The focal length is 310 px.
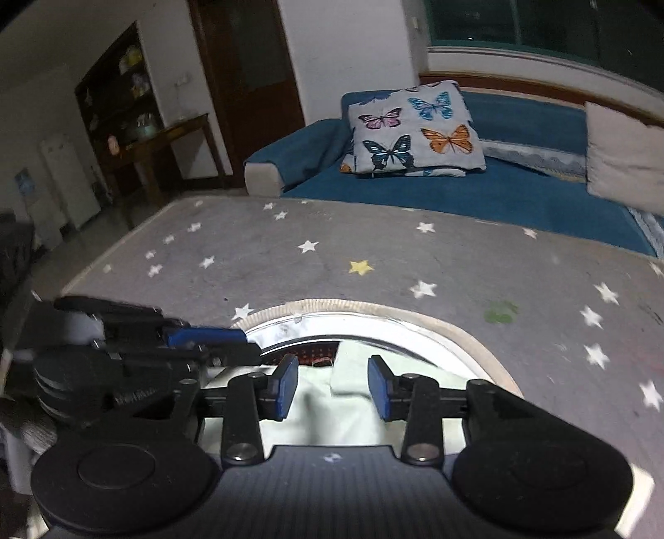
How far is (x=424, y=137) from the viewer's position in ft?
3.98

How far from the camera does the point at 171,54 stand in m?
1.86

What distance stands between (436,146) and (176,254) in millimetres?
1189

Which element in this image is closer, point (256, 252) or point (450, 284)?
point (450, 284)

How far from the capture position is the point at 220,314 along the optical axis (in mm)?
305

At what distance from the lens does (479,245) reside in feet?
1.04

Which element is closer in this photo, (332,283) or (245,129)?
(332,283)

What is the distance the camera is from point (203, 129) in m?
2.24

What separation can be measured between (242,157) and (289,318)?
8.059 feet

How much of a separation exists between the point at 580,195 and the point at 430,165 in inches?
28.47

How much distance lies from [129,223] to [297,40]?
7.623ft

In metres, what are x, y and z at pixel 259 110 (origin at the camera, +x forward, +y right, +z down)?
(2.031, -0.550, -1.345)

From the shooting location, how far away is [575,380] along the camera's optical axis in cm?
17.2

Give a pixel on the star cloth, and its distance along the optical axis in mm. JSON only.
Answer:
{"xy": [373, 248], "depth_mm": 346}

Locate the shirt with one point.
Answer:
(357,418)

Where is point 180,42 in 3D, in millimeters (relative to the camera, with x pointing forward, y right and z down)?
(1741, -1276, -2070)

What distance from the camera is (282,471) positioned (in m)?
0.05

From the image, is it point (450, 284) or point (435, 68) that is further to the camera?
point (435, 68)

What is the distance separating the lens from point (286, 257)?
0.36 meters
